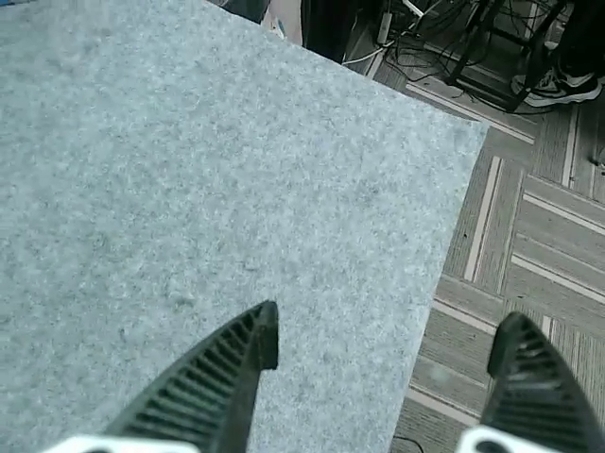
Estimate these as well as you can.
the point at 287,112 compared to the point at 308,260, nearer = the point at 308,260
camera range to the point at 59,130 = 34 cm
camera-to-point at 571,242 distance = 127 cm
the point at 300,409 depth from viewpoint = 29 cm
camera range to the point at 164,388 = 9 cm
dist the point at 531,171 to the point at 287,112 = 121 cm
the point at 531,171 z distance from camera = 136 cm
